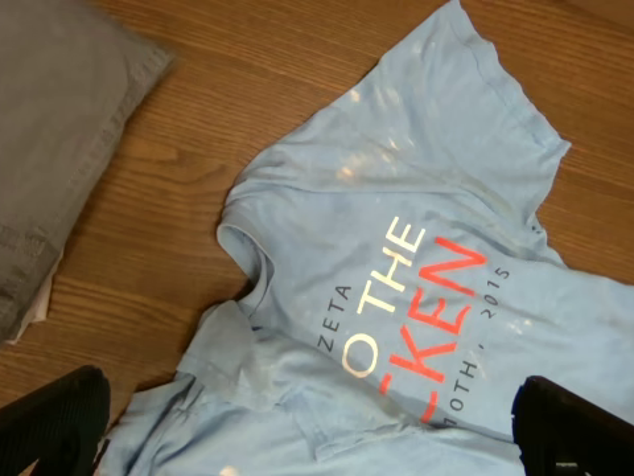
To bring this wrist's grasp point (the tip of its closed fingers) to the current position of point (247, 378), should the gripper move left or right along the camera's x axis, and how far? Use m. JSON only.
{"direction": "left", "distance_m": 0.054}

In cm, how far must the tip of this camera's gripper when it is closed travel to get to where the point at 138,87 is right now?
26.3

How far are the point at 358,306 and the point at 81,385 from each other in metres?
0.30

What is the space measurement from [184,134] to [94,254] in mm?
119

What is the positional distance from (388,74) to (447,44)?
0.209 ft

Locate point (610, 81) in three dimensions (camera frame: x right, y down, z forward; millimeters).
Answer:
(296, -158, 430)

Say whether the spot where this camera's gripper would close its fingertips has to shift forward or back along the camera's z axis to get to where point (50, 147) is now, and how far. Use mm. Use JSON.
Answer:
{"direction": "forward", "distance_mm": 169}

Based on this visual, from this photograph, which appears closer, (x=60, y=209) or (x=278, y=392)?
(x=60, y=209)

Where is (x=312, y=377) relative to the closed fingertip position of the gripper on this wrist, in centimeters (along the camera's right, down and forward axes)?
(-0.3, 8.1, 25.7)

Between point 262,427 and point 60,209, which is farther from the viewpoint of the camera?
point 262,427

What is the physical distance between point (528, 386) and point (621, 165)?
44.3cm

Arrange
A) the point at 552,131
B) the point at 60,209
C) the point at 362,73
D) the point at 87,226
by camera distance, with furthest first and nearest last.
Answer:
the point at 552,131 → the point at 362,73 → the point at 87,226 → the point at 60,209

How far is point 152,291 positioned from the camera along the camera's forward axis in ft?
1.13

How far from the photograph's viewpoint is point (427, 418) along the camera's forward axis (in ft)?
1.27

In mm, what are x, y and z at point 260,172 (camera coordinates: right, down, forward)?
(-47, -55, 359)

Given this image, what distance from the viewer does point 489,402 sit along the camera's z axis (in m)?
0.40

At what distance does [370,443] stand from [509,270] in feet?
0.67

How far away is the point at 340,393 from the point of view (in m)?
0.36

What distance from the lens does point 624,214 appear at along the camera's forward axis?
1.418 feet

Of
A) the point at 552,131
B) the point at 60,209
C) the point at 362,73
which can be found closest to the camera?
the point at 60,209

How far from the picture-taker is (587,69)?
42.4 cm

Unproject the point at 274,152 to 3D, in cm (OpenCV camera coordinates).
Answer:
(-3.6, -7.2, 36.2)

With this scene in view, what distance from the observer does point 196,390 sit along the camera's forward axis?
0.34 metres

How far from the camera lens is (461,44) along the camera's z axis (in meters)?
0.39

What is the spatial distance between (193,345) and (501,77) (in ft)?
1.20

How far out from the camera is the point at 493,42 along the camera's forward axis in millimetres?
405

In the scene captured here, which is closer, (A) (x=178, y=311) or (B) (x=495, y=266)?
(A) (x=178, y=311)
